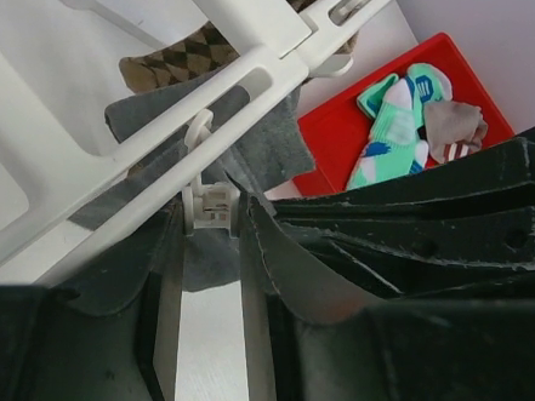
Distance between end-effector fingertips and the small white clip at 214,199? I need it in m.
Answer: That's about 0.006 metres.
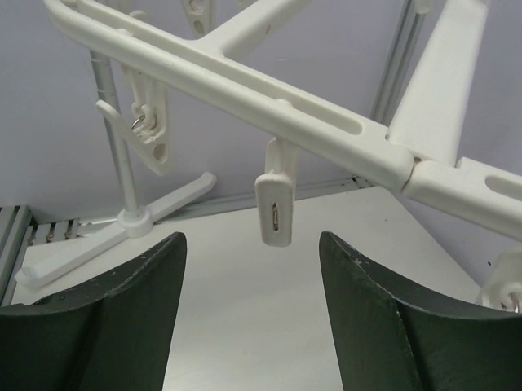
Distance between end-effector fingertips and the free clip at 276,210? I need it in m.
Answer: That's about 0.025 metres.
